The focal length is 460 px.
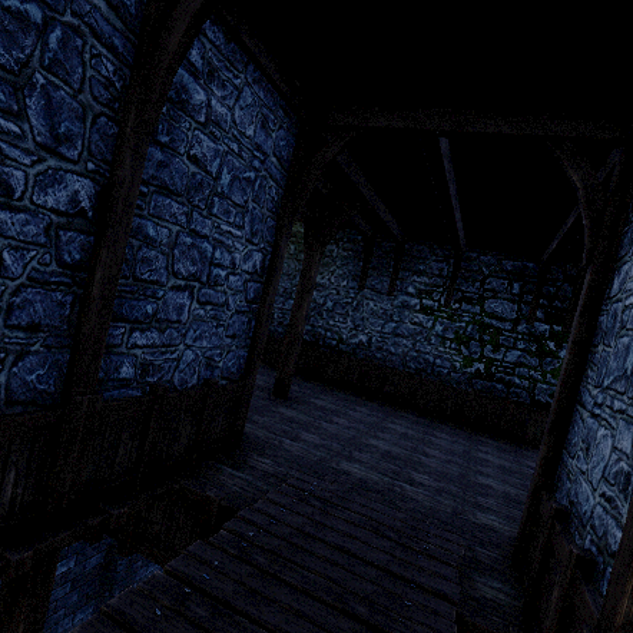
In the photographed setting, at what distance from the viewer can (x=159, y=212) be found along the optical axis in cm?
416

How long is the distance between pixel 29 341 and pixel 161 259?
149 centimetres

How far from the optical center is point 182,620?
278 cm

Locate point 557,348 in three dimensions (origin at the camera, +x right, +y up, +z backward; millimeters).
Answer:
(6474, -877, -13239)

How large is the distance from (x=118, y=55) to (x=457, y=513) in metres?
6.59

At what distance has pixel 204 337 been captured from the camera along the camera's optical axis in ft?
17.5

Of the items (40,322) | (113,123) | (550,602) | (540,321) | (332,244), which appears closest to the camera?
(40,322)

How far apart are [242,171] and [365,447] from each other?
218 inches

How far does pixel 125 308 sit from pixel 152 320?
1.37ft

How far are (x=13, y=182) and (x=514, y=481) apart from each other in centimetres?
918

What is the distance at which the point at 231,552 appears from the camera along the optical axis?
368 cm

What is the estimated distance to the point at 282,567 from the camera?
3665 mm

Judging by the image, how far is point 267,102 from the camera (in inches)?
216

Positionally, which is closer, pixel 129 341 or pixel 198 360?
pixel 129 341

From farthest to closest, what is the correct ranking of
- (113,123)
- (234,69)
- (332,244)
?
(332,244)
(234,69)
(113,123)

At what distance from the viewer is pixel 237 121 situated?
4.99m

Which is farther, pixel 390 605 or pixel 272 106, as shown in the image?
pixel 272 106

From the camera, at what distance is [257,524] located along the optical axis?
4237 millimetres

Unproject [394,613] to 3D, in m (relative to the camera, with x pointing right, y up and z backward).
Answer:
(0.57, -2.24, -3.52)

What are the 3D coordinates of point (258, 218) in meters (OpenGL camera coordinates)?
(-0.78, 1.28, -5.92)

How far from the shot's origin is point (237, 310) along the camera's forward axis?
234 inches

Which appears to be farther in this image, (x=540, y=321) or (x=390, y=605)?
(x=540, y=321)

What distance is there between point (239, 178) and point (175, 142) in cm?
122
